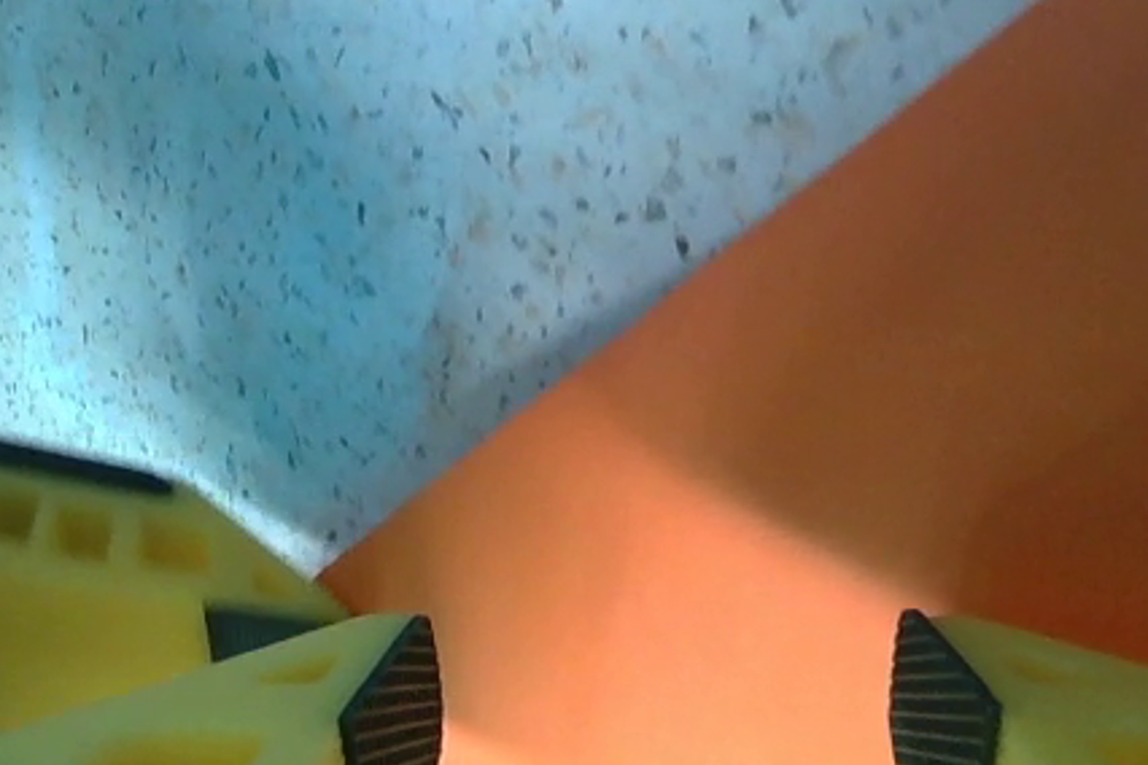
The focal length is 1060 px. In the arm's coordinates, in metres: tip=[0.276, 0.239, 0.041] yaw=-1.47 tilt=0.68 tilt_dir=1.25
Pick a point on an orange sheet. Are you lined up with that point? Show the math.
Orange sheet: at (1117, 359)
Spot straight below the gripper: (788, 572)
Error right in the image ≈ 0.030 m
Error up in the image ≈ 0.028 m
Image right, in the arm's axes = (cos(yaw), sin(yaw)) = (cos(-1.47), sin(-1.47)) = (0.101, -0.995)
Image up, in the arm's axes = (-sin(yaw), cos(yaw)) = (0.995, 0.101)
Move = error right × image right + error up × image up = 0.030 × (0.101, -0.995) + 0.028 × (0.995, 0.101) = (0.031, -0.027) m
Target = tip + move = (0.276, 0.239) + (0.031, -0.027) = (0.307, 0.212) m
Distance to move = √(0.031² + (-0.027)²) = 0.041 m
Lined up (within 0.02 m)? 0.041 ≥ 0.02, so no
